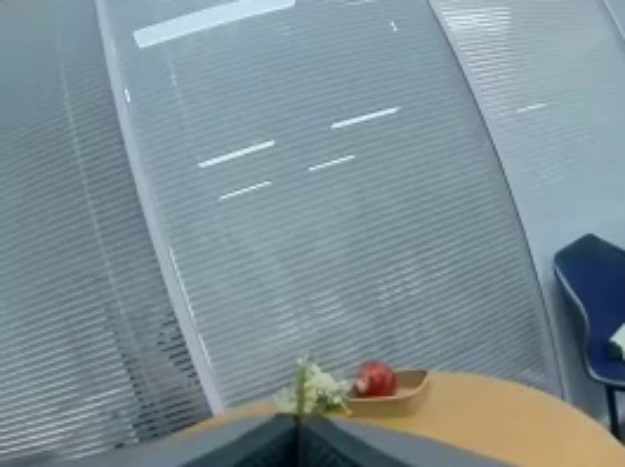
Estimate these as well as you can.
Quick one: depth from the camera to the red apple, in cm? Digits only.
66.2

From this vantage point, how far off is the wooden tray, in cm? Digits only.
67.3

